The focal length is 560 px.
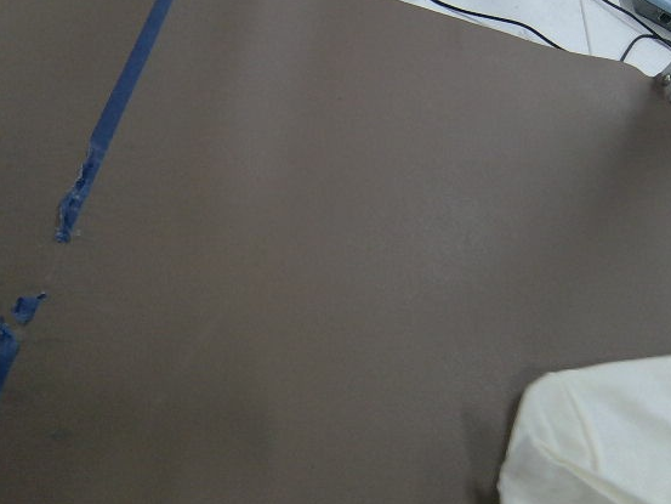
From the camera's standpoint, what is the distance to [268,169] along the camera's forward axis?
1.032 feet

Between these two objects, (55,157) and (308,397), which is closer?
(308,397)

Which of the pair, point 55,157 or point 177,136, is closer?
point 55,157

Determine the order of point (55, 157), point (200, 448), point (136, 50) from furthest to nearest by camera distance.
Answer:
point (136, 50)
point (55, 157)
point (200, 448)

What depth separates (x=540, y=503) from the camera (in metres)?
0.25

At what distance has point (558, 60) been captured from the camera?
17.27 inches

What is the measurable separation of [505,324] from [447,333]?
0.04m

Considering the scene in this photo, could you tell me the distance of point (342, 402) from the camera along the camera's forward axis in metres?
0.26

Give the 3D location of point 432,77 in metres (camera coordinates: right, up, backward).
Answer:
(0.066, 0.119, -0.391)

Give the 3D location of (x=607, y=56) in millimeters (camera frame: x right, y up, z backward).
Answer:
(312, 224, -657)

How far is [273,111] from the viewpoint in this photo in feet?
1.11

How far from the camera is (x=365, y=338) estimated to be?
276 millimetres

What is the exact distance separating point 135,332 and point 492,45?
1.086 feet

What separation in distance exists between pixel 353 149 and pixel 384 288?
0.09 meters

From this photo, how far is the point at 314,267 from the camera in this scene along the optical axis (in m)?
0.29

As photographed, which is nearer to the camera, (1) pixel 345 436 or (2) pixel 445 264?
(1) pixel 345 436

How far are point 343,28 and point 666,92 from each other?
0.26 m

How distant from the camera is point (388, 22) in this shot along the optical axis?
409mm

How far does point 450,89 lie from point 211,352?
247 mm

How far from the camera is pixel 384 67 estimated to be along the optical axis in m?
0.38

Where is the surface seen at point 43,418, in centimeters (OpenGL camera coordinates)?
(-11.7, -6.6, -22.2)

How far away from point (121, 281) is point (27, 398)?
6.3 centimetres

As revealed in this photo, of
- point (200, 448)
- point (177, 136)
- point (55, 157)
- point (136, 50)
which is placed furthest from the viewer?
point (136, 50)
